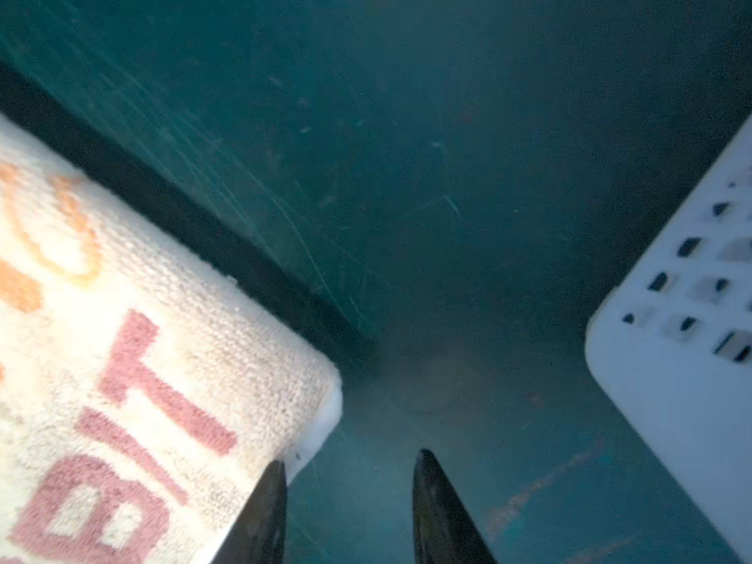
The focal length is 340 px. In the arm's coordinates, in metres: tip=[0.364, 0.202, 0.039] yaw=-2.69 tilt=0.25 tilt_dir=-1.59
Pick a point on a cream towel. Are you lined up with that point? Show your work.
Cream towel: at (27, 344)
Going straight down, the gripper lands at: (327, 457)
Error right in the image ~ -0.077 m
Error up in the image ~ 0.036 m
Image right, in the arm's axes = (cos(yaw), sin(yaw)) = (cos(-2.69), sin(-2.69)) = (-0.900, -0.436)
Image up, in the arm's axes = (-sin(yaw), cos(yaw)) = (0.436, -0.900)
Move = error right * image right + error up * image up = -0.077 * (-0.900, -0.436) + 0.036 * (0.436, -0.900) = (0.085, 0.001) m
New position = tip + move = (0.364, 0.202) + (0.085, 0.001) = (0.449, 0.203) m
Length of the move = sqrt(0.085**2 + 0.001**2) = 0.085 m
Lined up (within 0.02 m)? 0.085 >= 0.02, so no
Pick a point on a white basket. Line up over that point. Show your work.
White basket: at (717, 318)
Going straight down, the gripper lands at: (327, 457)
Error right in the image ~ 0.092 m
Error up in the image ~ 0.044 m
Image right, in the arm's axes = (cos(yaw), sin(yaw)) = (cos(-2.69), sin(-2.69)) = (-0.900, -0.436)
Image up, in the arm's axes = (-sin(yaw), cos(yaw)) = (0.436, -0.900)
Move = error right * image right + error up * image up = 0.092 * (-0.900, -0.436) + 0.044 * (0.436, -0.900) = (-0.064, -0.080) m
New position = tip + move = (0.364, 0.202) + (-0.064, -0.080) = (0.300, 0.122) m
Length of the move = sqrt((-0.064)**2 + (-0.080)**2) = 0.102 m
Lined up already (within 0.02 m)? 0.102 >= 0.02, so no
